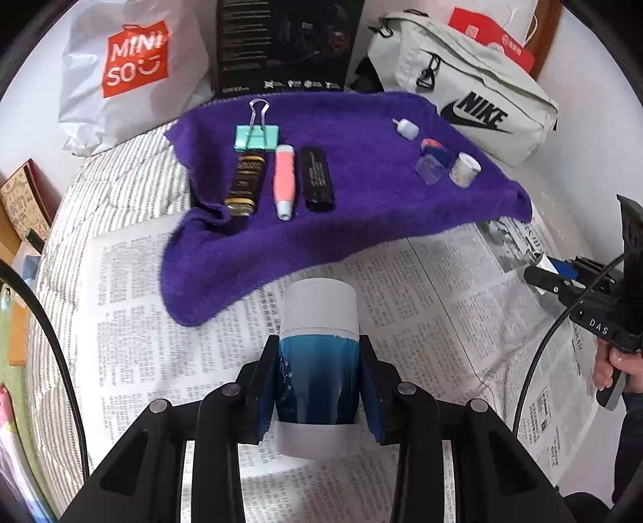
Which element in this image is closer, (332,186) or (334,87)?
(332,186)

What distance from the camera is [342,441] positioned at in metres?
0.08

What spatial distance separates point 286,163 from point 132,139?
250mm

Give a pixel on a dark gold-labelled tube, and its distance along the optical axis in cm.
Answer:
(245, 183), 17.8 cm

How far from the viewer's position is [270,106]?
8.99 inches

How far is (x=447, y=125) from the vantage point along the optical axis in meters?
0.27

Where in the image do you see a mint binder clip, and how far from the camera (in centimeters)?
(257, 137), 20.8 centimeters

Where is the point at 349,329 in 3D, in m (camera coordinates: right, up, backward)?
(0.013, -0.021, -0.101)

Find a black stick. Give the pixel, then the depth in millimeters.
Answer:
[318,179], 187 millimeters

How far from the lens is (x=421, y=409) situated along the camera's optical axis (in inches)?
2.59

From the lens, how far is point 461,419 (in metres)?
0.07

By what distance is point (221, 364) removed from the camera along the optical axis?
0.422ft

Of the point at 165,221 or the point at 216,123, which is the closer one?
the point at 165,221

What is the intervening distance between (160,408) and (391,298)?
147 mm

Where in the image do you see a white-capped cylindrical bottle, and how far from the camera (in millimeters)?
[318, 362], 90 millimeters

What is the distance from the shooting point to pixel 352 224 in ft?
0.48

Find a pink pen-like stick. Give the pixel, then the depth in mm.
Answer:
(283,181), 181 mm

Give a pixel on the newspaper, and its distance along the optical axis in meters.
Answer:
(169, 322), 0.134 meters

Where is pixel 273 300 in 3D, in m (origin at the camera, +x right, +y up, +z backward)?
(-0.028, -0.013, -0.153)

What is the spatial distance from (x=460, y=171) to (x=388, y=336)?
0.21 m

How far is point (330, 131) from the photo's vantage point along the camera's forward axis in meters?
0.25

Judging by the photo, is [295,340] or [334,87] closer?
[295,340]

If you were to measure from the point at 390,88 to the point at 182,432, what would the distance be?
491 mm
